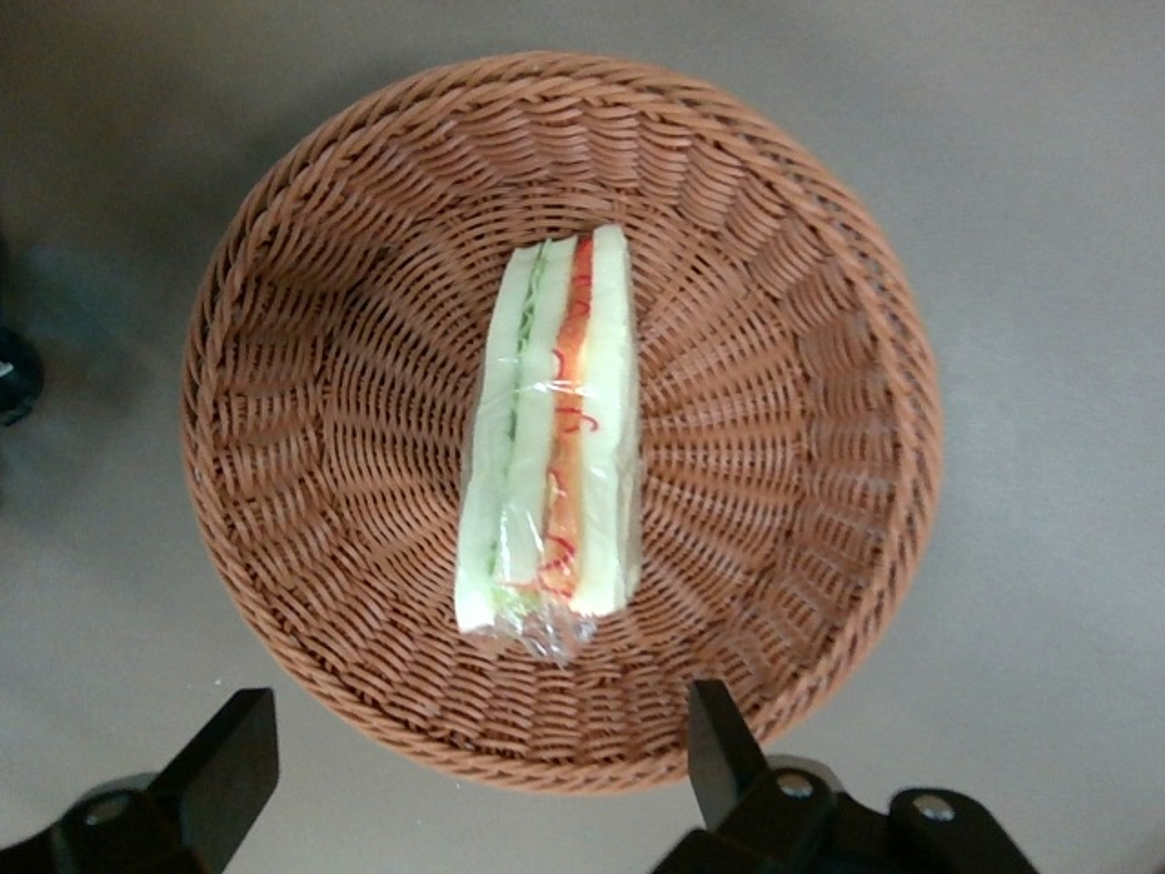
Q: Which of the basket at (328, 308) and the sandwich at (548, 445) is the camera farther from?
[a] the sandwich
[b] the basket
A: [b]
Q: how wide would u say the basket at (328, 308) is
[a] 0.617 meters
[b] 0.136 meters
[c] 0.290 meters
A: [c]
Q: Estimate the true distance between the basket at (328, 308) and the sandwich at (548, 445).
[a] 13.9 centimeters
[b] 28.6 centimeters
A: [a]
